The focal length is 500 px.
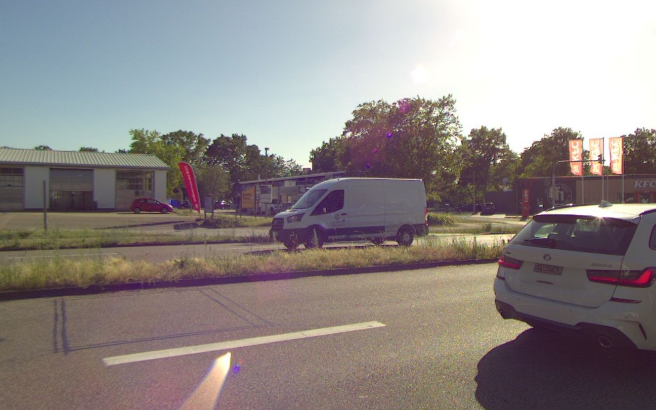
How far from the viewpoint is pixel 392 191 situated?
1804cm

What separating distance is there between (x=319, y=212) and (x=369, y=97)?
15.9 meters

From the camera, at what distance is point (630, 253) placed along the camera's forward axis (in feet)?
13.5

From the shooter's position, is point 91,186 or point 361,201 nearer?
point 361,201

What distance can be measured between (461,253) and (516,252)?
23.3 ft

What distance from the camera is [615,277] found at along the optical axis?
13.5ft

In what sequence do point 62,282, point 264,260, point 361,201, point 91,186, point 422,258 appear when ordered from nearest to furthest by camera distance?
1. point 62,282
2. point 264,260
3. point 422,258
4. point 361,201
5. point 91,186

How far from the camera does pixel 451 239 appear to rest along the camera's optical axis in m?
12.1

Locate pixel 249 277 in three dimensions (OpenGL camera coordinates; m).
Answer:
(-1.38, -1.23, -8.91)

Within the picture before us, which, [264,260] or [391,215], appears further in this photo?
[391,215]

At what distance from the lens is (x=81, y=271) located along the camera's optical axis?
316 inches

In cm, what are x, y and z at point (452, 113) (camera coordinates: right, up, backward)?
(820, 577, -3222)

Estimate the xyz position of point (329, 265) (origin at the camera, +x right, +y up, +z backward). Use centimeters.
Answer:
(3, -114, -983)

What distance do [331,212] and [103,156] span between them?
46128 millimetres

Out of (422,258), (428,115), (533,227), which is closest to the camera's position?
(533,227)

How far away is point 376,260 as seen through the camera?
414 inches

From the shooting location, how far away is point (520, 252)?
4728 millimetres

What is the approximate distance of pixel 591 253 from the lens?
4160 millimetres

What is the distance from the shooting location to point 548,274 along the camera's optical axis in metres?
4.48

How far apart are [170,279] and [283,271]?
79.1 inches

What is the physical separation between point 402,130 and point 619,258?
27.6 m

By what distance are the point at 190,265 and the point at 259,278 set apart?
1216mm

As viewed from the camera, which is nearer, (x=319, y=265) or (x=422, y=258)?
(x=319, y=265)
